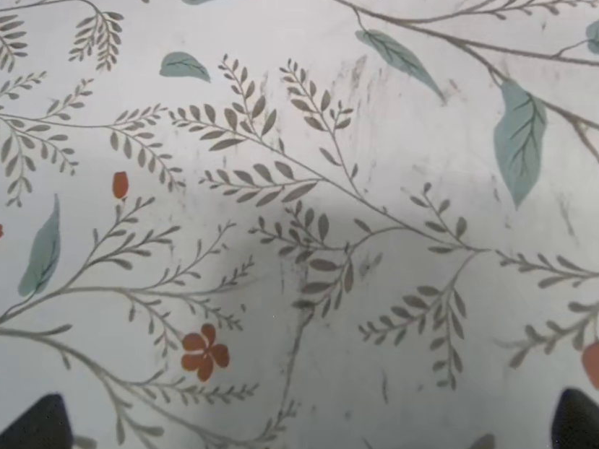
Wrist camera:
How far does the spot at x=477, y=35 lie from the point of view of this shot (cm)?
16.1 centimetres
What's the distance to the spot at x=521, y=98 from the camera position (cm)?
15.2 centimetres
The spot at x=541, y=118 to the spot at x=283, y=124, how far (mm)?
84 millimetres
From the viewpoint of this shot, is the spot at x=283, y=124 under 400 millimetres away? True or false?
True
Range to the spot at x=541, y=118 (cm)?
14.9 centimetres
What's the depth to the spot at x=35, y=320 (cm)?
16.5 centimetres
